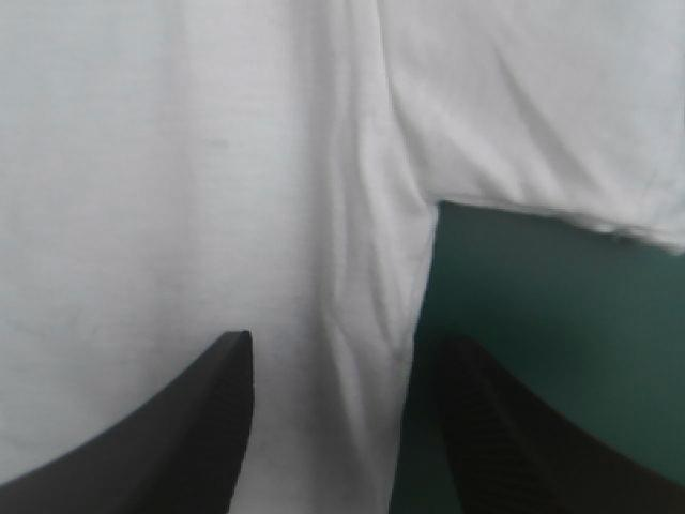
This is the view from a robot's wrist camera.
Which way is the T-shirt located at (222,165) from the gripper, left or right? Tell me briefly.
Going by the photo, left.
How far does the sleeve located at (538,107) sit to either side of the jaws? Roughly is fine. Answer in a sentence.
It's 4 cm to the right.
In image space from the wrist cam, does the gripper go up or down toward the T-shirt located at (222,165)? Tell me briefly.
Up from the camera's view.
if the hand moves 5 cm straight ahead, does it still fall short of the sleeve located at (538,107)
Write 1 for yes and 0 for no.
0
